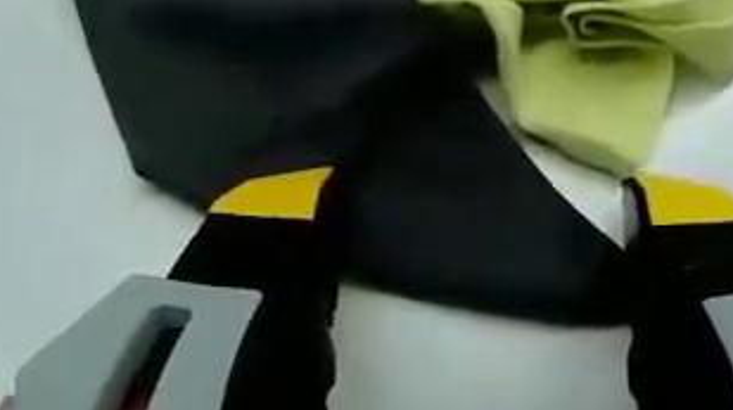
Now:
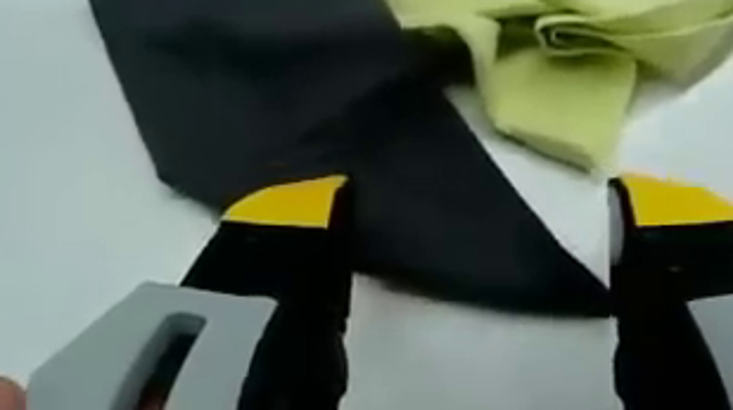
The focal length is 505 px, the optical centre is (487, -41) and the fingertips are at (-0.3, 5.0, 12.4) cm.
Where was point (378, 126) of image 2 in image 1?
[388, 121]
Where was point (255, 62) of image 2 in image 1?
[245, 48]
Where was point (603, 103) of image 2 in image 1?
[640, 100]
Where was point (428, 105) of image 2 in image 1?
[443, 97]
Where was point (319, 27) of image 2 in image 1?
[320, 5]
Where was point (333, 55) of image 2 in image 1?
[333, 42]
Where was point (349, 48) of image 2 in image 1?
[352, 33]
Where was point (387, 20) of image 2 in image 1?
out of view
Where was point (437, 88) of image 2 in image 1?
[461, 79]
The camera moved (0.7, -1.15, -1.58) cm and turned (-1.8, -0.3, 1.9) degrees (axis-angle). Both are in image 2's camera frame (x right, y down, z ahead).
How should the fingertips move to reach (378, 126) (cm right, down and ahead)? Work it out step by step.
Match in image 1: (388, 121)
Lens distortion: too large to triangulate
Depth ≈ 14.8 cm
Right of the camera ≈ -3.4 cm
Down from the camera ≈ 5.2 cm
Offset = (right, down, depth) - fingertips = (-3.4, 5.2, 14.8) - (-0.3, 5.0, 12.4) = (-3.1, 0.2, 2.4) cm
Between the fingers? no
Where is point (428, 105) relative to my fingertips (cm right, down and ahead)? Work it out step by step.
Match in image 1: (443, 97)
Lens distortion: small
With the camera's turn undone = (443, 97) rotated by (1.8, 0.3, -1.9) degrees = (450, 81)
Disparity in y = 81 - 105 = -24 px
Pixels from centre = 81 - (-41) = 122 px
Depth = (focal length * move down - pixels from centre * move ahead) / disparity = (505 * (-1.15) - 122 * (-1.58)) / (-24) = (-580.75 - (-192.76)) / (-24) = -387.99 / (-24) = 16.2 cm
Right of the camera ≈ -2.0 cm
Down from the camera ≈ 4.9 cm
Offset = (right, down, depth) - fingertips = (-2.0, 4.9, 16.2) - (-0.3, 5.0, 12.4) = (-1.7, -0.1, 3.8) cm
Between the fingers? no
